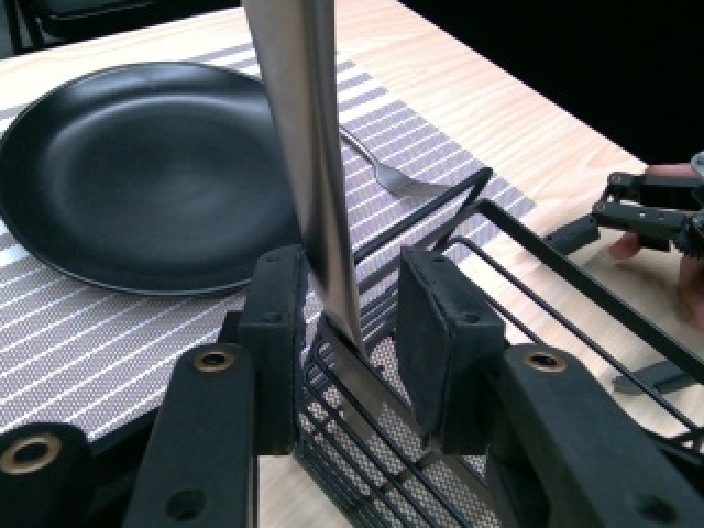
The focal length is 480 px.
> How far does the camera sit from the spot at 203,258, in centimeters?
around 27.1 cm
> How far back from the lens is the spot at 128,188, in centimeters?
around 29.1 cm
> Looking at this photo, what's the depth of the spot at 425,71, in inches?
around 18.4 in
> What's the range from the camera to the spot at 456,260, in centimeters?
around 33.1 cm
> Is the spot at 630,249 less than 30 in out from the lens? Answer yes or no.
yes
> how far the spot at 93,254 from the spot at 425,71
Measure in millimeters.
around 353 mm
